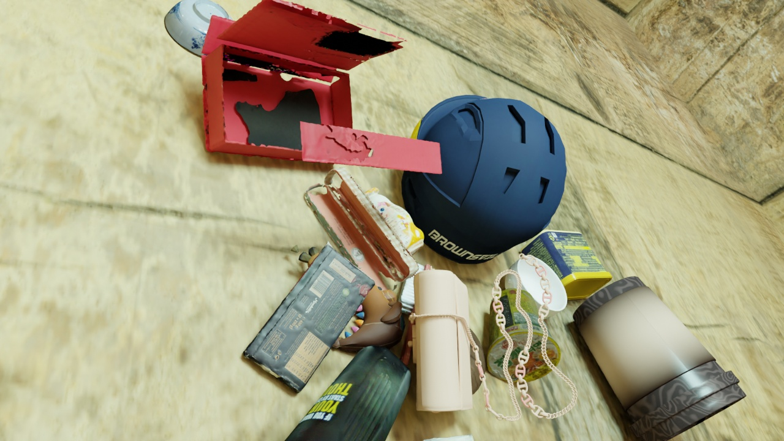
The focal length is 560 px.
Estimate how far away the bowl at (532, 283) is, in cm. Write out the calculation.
Edges: (510, 267), (567, 301)
Physical size parallel to the image plane ~ 10.8 cm
Size in pixels = sqrt((567 - 510)**2 + (301 - 267)**2) = 66 px
Depth = focal length * physical size / size in pixels = 560 * 10.8 / 66 = 91.6 cm
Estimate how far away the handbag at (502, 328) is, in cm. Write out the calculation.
Edges: (496, 276), (569, 411)
Physical size parallel to the image plane ~ 17.6 cm
Size in pixels = sqrt((569 - 496)**2 + (411 - 276)**2) = 153 px
Depth = focal length * physical size / size in pixels = 560 * 17.6 / 153 = 64.4 cm
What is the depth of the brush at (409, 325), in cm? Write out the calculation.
Edges: (427, 263), (404, 364)
Physical size parallel to the image plane ~ 13.5 cm
Size in pixels = sqrt((427 - 404)**2 + (364 - 263)**2) = 104 px
Depth = focal length * physical size / size in pixels = 560 * 13.5 / 104 = 72.7 cm
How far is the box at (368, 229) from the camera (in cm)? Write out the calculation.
Edges: (317, 184), (397, 289)
Physical size parallel to the image plane ~ 17.7 cm
Size in pixels = sqrt((397 - 317)**2 + (289 - 184)**2) = 132 px
Depth = focal length * physical size / size in pixels = 560 * 17.7 / 132 = 75.1 cm
